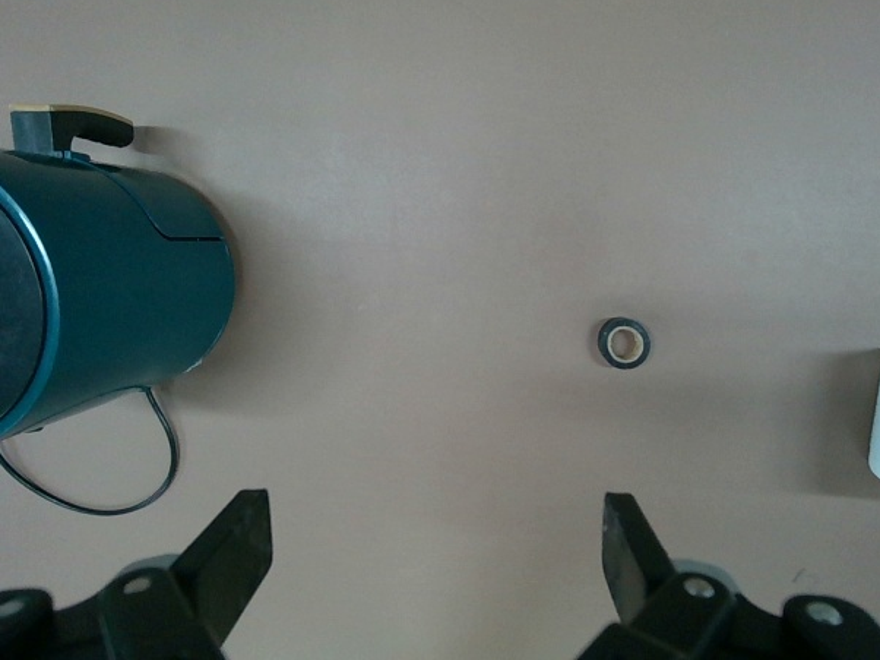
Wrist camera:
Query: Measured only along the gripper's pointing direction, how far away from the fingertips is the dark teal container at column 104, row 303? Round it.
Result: Approximately 25 cm.
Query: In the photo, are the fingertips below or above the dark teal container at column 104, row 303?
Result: Below.
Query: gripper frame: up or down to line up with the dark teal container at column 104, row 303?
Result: Up.
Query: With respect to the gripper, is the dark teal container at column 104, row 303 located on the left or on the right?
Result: Left.
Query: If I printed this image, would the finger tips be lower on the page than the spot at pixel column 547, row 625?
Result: No.
